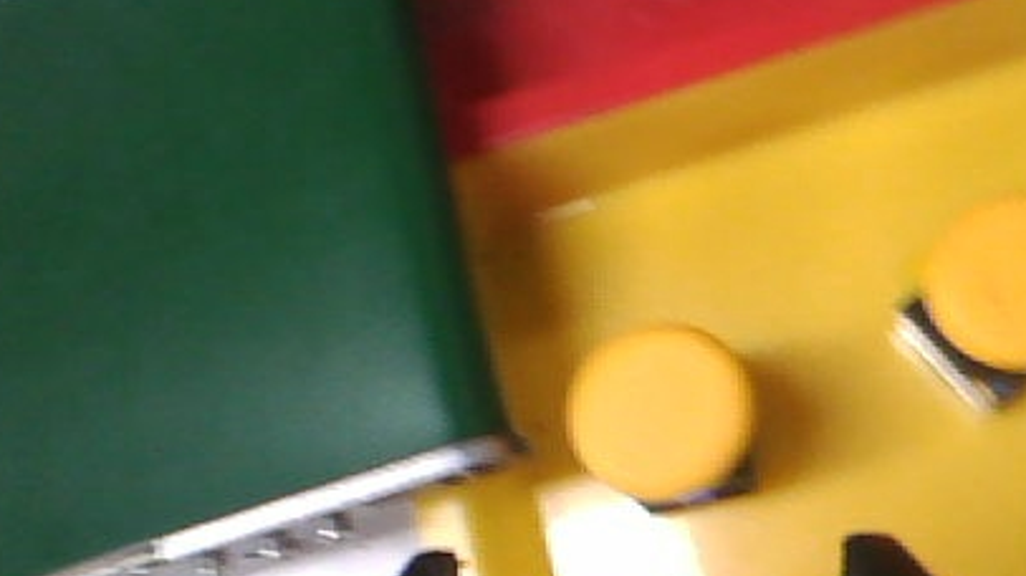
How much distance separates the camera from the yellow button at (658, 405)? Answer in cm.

Looks like 26 cm.

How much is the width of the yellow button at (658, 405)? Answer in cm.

4 cm wide.

